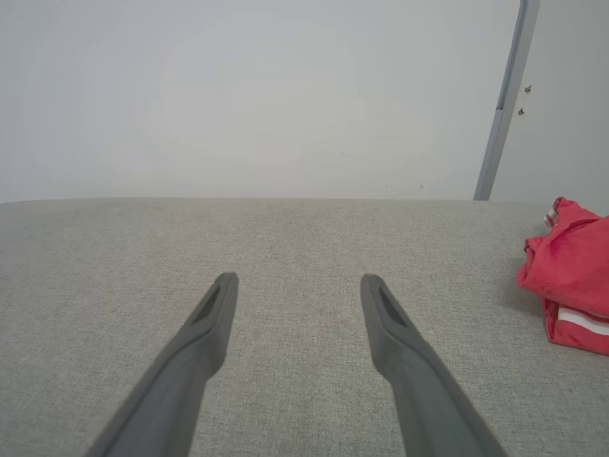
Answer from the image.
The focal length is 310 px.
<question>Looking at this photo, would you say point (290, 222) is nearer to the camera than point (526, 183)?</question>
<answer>yes</answer>
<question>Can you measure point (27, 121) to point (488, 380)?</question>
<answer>about 89.7 centimeters</answer>
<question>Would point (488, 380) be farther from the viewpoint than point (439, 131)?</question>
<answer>no</answer>
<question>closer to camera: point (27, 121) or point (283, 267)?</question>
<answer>point (283, 267)</answer>
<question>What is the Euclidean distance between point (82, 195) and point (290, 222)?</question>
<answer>about 61.0 centimeters</answer>
